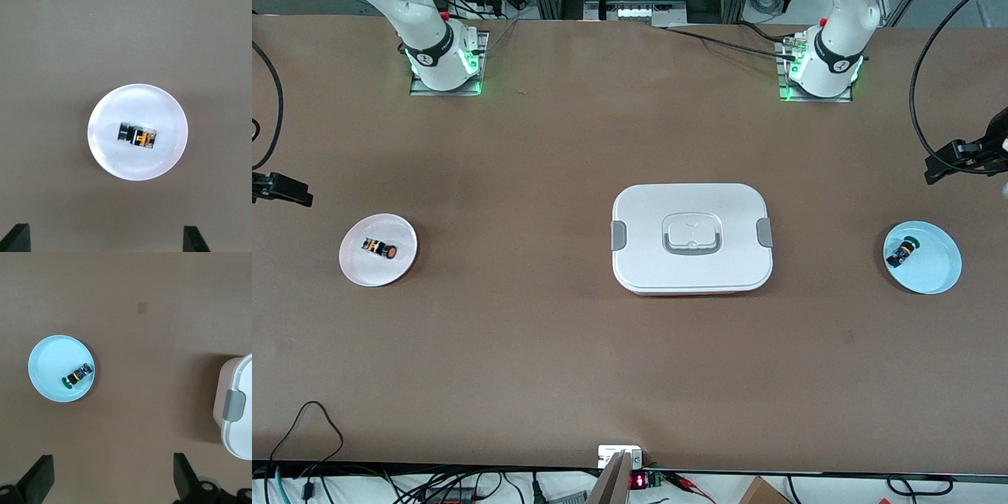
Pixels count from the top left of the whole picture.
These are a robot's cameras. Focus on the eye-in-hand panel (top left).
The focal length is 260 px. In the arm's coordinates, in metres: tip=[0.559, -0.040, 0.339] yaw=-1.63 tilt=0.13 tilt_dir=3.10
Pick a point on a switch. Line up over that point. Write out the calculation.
Switch: pixel (137, 136)
Spot straight below the gripper: (118, 125)
Offset right in the image ≈ 0.035 m
Offset up in the image ≈ -0.015 m
Image right, in the arm's axes = (cos(yaw), sin(yaw)) = (cos(-1.63), sin(-1.63)) = (-0.059, -0.998)
Image up, in the arm's axes = (-sin(yaw), cos(yaw)) = (0.998, -0.059)
Move = offset right · image right + offset up · image up = 0.035 · (-0.059, -0.998) + (-0.015) · (0.998, -0.059) = (-0.017, -0.034) m
Goal = tip + move = (0.559, -0.040) + (-0.017, -0.034) = (0.542, -0.074) m
Distance to move = √((-0.017)² + (-0.034)²) = 0.038 m
Already lined up (within 0.02 m)? 0.038 ≥ 0.02, so no
